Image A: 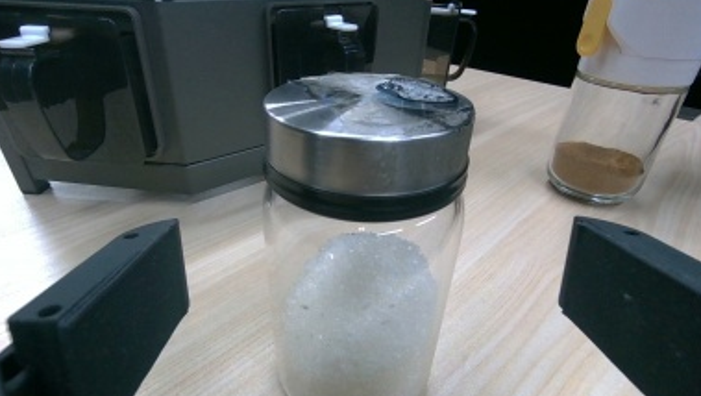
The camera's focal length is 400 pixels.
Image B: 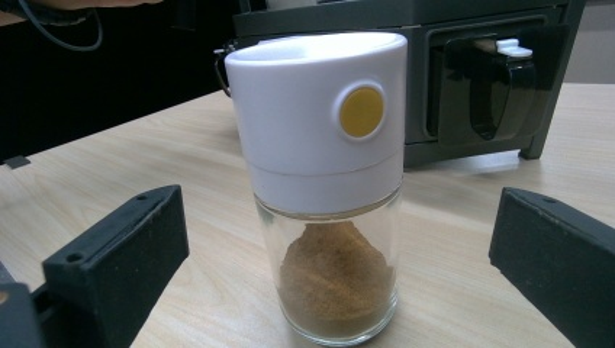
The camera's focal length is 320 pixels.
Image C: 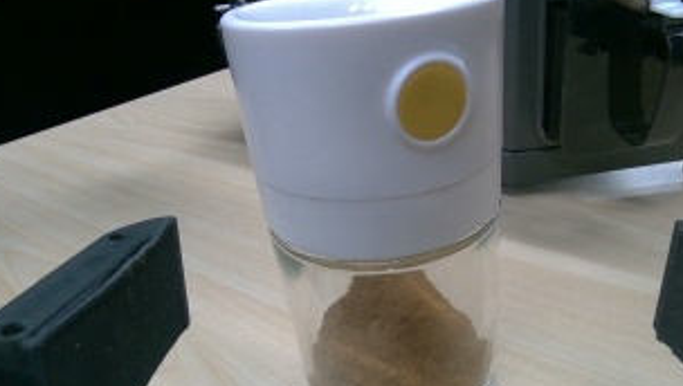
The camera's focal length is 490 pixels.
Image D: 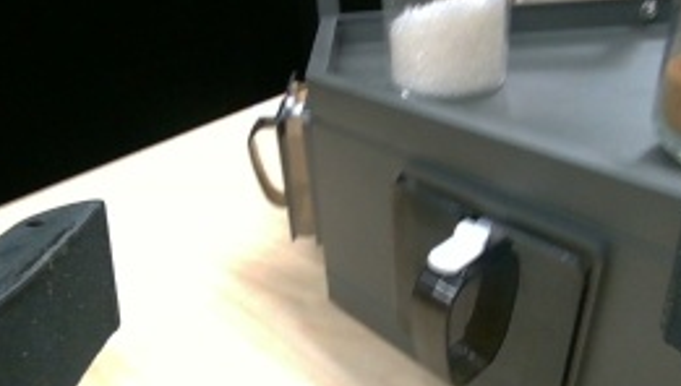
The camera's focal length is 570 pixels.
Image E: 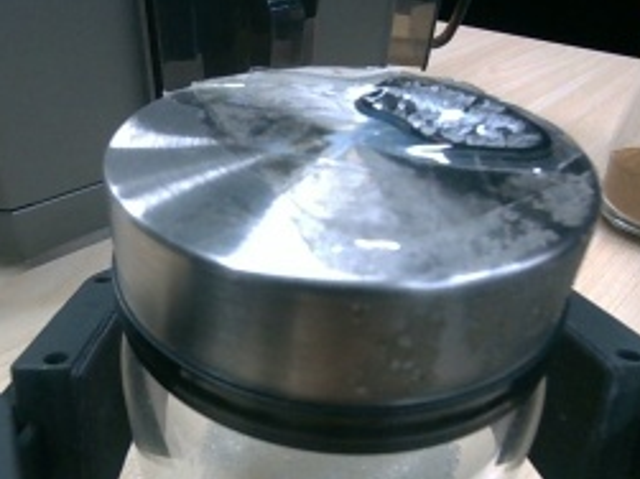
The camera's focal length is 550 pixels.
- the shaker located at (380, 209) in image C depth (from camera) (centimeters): 10
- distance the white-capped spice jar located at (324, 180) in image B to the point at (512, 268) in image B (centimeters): 6
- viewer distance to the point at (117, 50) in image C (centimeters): 78
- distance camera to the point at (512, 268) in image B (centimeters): 9
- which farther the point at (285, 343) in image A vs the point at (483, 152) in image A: point at (483, 152) in image A
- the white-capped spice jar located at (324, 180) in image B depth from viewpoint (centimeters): 10
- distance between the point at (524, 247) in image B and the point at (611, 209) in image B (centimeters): 21
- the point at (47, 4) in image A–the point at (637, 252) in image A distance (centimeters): 25
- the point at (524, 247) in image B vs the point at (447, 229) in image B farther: point at (447, 229) in image B
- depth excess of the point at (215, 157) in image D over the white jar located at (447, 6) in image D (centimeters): 29
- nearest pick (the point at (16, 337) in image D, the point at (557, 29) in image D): point at (16, 337) in image D
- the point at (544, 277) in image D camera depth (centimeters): 18
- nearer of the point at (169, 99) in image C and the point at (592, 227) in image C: point at (592, 227) in image C
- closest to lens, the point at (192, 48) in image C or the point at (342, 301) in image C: point at (342, 301) in image C
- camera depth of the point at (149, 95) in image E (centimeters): 21
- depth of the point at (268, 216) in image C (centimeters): 12
